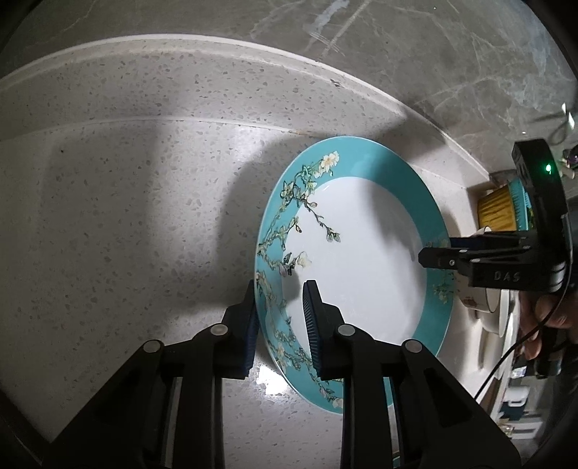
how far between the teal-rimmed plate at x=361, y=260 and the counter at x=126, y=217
7.5 inches.

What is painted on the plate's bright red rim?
The rim is teal, not red; it has flowering branches.

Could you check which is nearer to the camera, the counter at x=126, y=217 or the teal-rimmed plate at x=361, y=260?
The counter.

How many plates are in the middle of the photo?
There is one plate in the middle of the photo.

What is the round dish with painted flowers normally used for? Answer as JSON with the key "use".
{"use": "serving or eating food"}

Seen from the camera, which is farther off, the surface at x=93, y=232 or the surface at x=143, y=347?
The surface at x=93, y=232.

